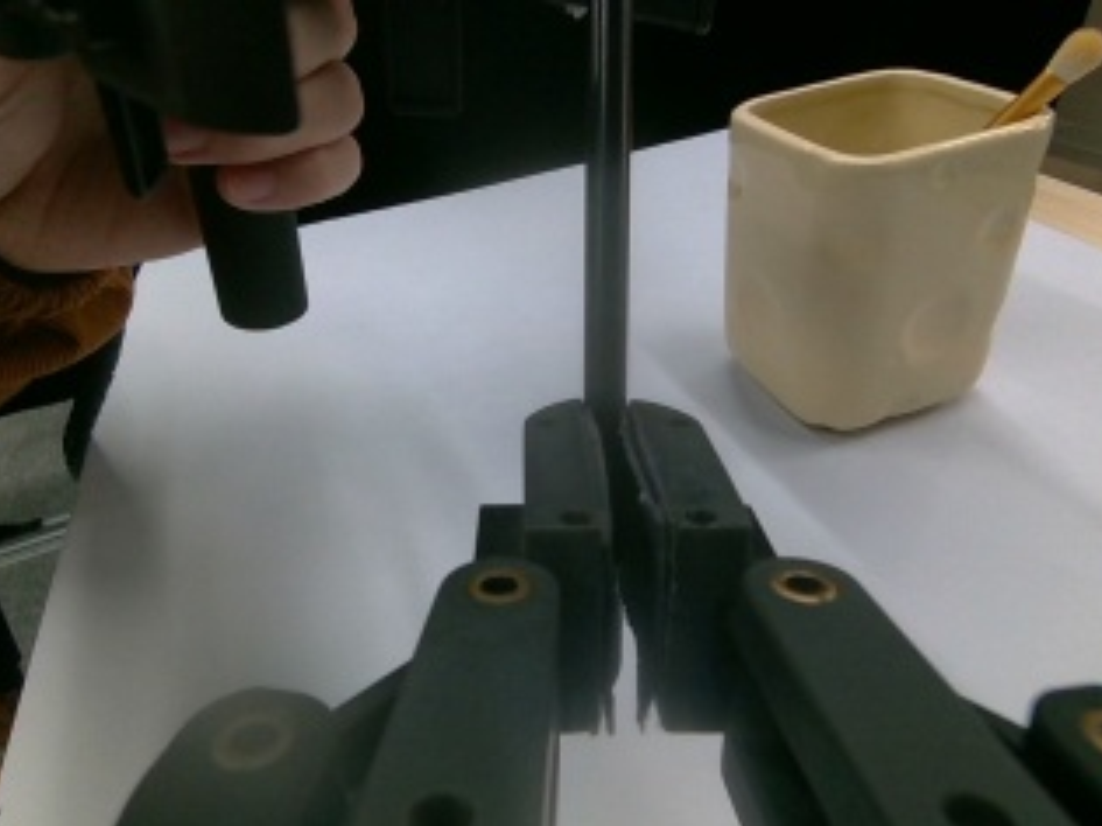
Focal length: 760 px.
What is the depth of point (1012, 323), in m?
0.334
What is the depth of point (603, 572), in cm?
8.0
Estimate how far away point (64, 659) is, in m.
0.253
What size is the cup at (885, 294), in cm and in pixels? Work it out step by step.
Real span ≈ 13.3 cm
Endpoints: (882, 419), (891, 73)
Span in pixels = √((891 - 882)² + (419 - 73)²) = 346 px
